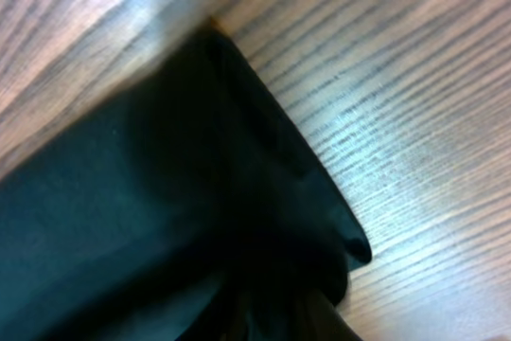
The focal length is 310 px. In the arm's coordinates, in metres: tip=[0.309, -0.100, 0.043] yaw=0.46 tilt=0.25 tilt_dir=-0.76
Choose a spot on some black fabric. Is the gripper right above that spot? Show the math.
Black fabric: at (169, 225)
Where the gripper would land: (259, 181)
Offset right in the picture: about -0.043 m
Offset up in the picture: about -0.023 m
Picture right, in the arm's axes = (cos(yaw), sin(yaw)) = (cos(0.46), sin(0.46)) = (0.896, 0.444)
Picture up, in the arm's axes = (-sin(yaw), cos(yaw)) = (-0.444, 0.896)
Move = offset right * picture right + offset up * picture up = -0.043 * (0.896, 0.444) + (-0.023) * (-0.444, 0.896) = (-0.028, -0.040) m
New position = tip + move = (0.309, -0.100) + (-0.028, -0.040) = (0.281, -0.140) m
Length of the move = sqrt((-0.028)^2 + (-0.040)^2) = 0.049 m
Lined up (within 0.02 m)? 0.049 >= 0.02, so no
